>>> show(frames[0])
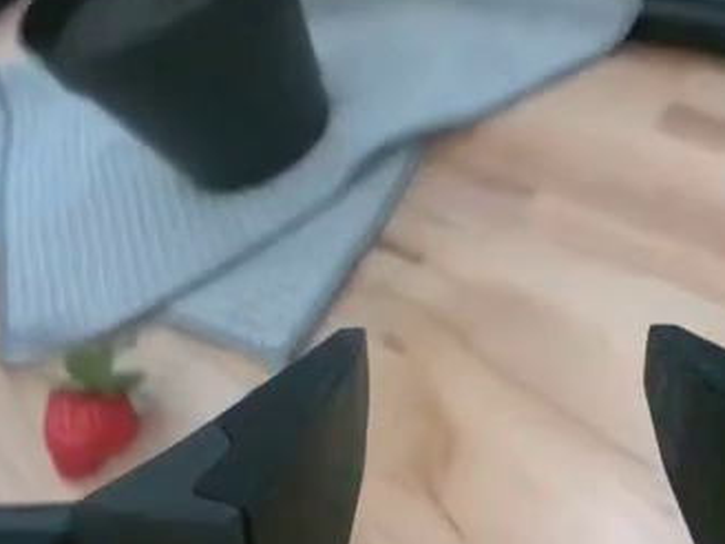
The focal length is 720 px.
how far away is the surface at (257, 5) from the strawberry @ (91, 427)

Measured in 3D, the distance from the strawberry @ (91, 427) to the surface at (257, 5) is 16.8 cm.

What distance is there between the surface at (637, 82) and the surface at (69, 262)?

The surface at (69, 262) lies at a distance from the surface at (637, 82) of about 27.7 cm.

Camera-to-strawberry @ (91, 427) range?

The strawberry @ (91, 427) sits 27.0 cm from the camera.

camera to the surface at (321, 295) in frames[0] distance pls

The z-distance from the camera to the surface at (321, 295) in frames[0] is 29.0 cm.

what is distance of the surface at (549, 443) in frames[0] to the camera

The depth of the surface at (549, 443) in frames[0] is 22.3 cm.

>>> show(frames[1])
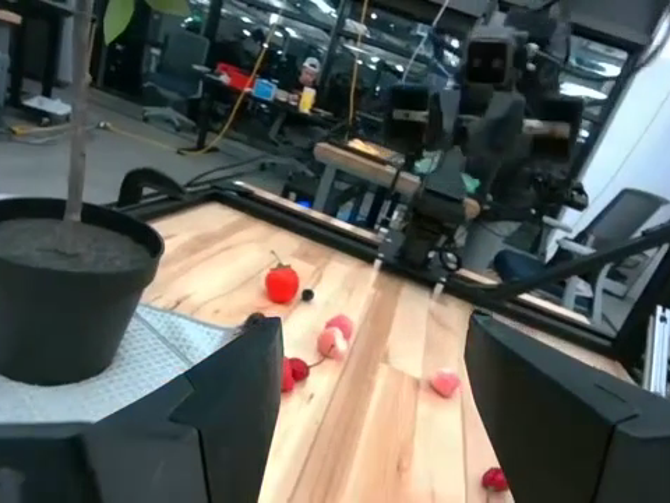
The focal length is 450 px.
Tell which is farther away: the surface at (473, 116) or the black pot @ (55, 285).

Between the surface at (473, 116) and the black pot @ (55, 285), the object deeper in the scene is the surface at (473, 116).

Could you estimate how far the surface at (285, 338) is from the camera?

The distance between the lens and the surface at (285, 338) is 46.2 cm.

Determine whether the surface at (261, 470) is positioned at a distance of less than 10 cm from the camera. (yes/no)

Yes.

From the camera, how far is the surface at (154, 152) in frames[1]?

The camera sees the surface at (154, 152) in frames[1] at a depth of 387.0 cm.

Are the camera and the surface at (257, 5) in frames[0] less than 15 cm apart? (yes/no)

No.

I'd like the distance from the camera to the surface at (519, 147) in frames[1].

Measured from the camera, the surface at (519, 147) in frames[1] is 42.8 cm away.

